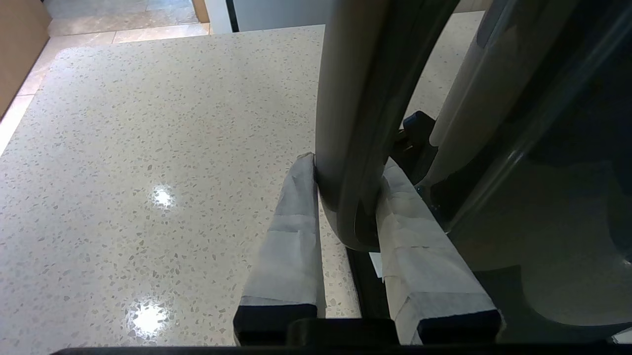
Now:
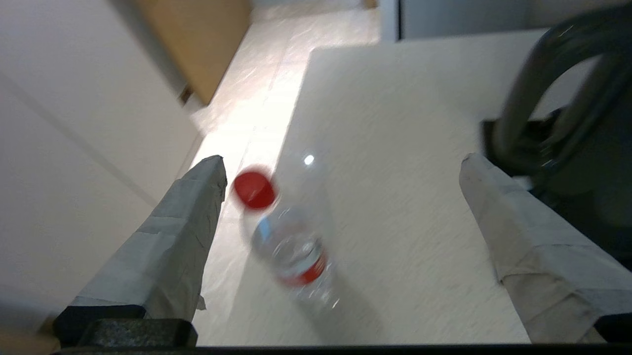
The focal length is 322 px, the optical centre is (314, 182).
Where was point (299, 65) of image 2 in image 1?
hidden
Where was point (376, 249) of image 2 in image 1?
out of view
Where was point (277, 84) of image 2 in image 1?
hidden
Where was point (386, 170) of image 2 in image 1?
[179, 249]
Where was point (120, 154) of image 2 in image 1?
out of view
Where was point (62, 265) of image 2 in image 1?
out of view
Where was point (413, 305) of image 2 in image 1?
out of view
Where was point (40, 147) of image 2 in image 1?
out of view
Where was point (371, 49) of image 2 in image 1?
[156, 46]
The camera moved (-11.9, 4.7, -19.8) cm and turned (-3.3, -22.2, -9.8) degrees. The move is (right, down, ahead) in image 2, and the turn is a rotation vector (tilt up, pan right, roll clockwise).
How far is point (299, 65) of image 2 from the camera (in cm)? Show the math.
Same point in image 1: hidden, so can't triangulate
Depth by eye: about 238.1 cm
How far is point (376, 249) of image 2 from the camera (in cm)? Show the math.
Same point in image 1: out of view, so can't triangulate
Depth by eye: about 42.3 cm
